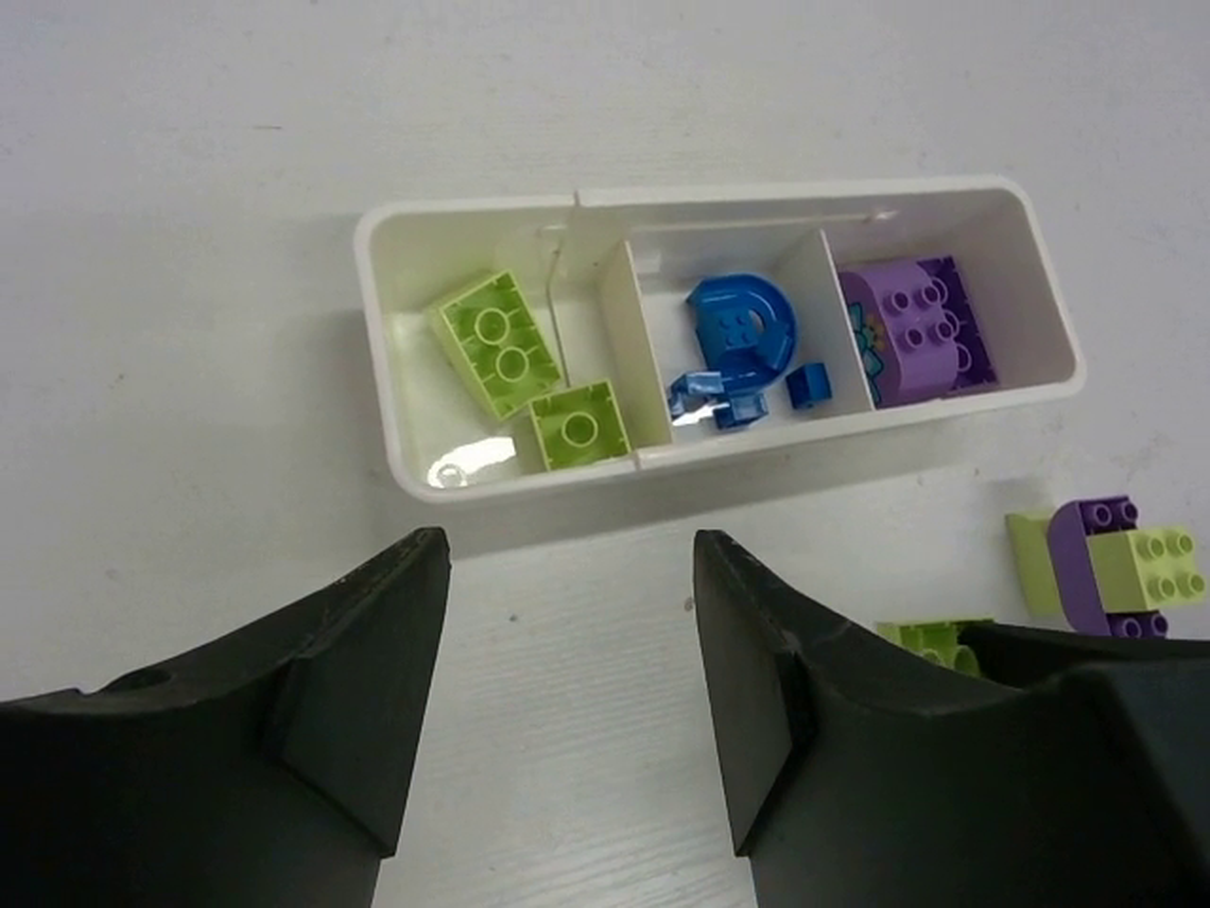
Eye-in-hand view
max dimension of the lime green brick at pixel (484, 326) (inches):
2
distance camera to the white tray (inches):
11
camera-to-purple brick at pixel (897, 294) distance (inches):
12
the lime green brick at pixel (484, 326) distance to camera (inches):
11
